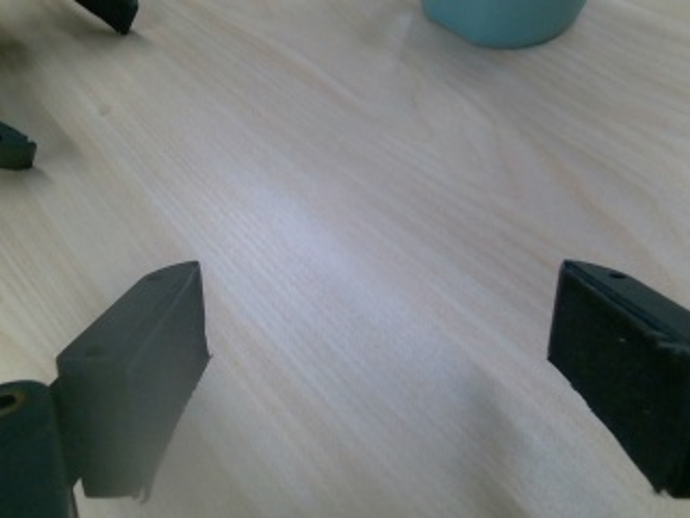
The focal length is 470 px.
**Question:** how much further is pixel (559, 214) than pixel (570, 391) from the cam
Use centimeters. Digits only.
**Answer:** 2.6

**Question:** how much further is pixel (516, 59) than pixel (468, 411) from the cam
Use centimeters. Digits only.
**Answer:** 6.4

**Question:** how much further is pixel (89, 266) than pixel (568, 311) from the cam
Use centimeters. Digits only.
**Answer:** 7.0

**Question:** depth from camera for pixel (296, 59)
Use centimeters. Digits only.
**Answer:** 20.6

